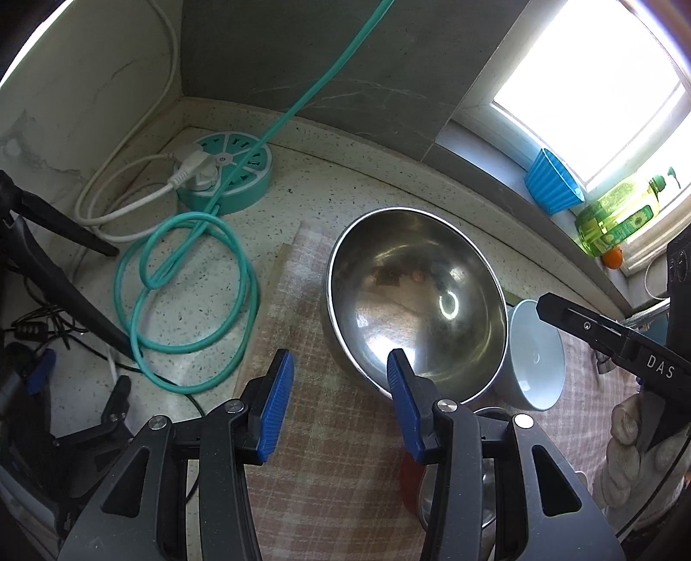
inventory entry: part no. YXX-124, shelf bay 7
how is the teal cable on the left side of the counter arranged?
it's wound into loose, roundish loops.
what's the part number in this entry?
YXX-124
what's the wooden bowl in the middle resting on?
it's shiny metal, not wood, and it's on other dishes or the cloth
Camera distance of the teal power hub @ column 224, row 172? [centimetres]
24.3
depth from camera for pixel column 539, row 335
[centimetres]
22.4
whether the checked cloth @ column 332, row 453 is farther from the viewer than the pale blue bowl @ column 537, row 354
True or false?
false
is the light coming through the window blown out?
yes, the window is overexposed to nearly pure white.
